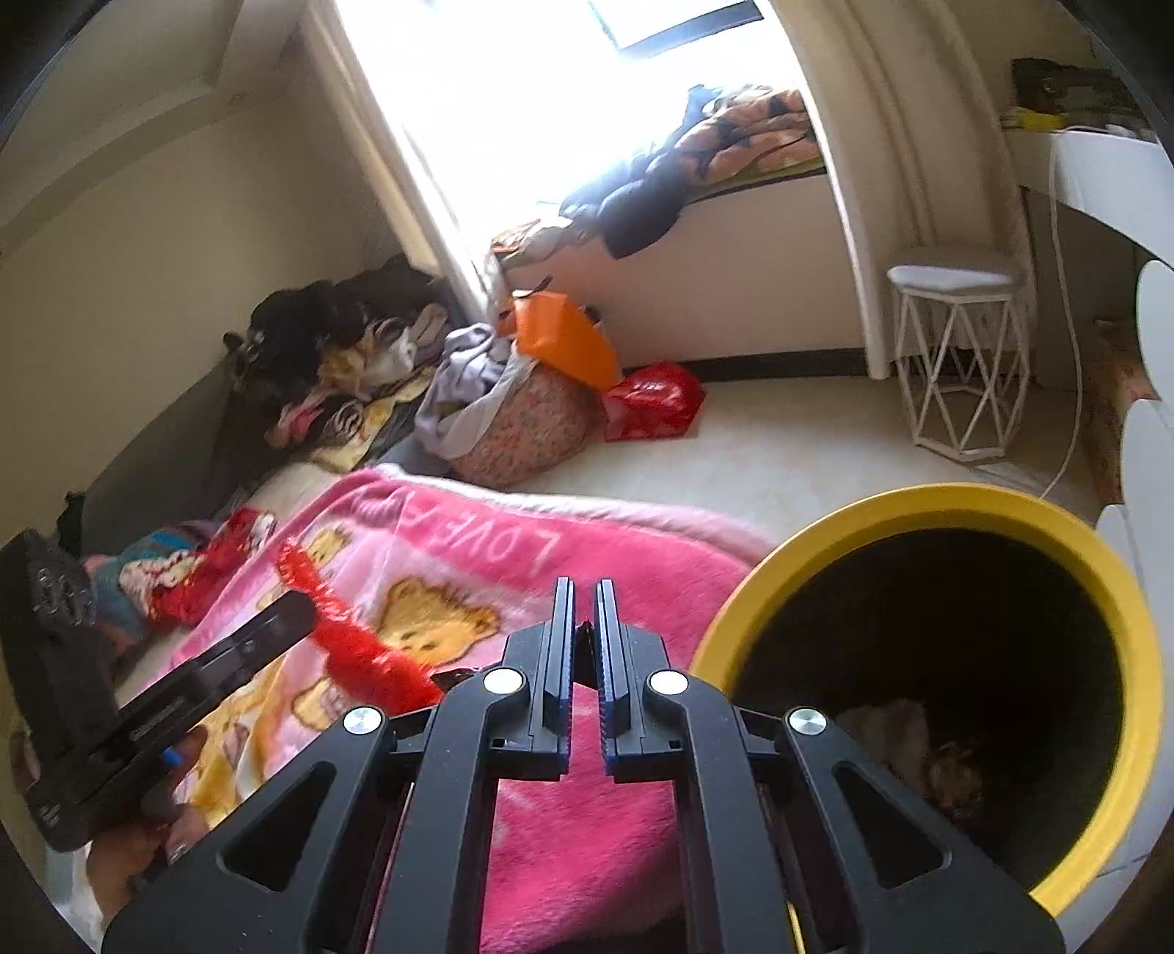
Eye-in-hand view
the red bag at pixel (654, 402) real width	35 centimeters
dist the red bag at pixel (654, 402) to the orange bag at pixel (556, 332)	40 centimeters
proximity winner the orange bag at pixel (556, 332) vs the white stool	the white stool
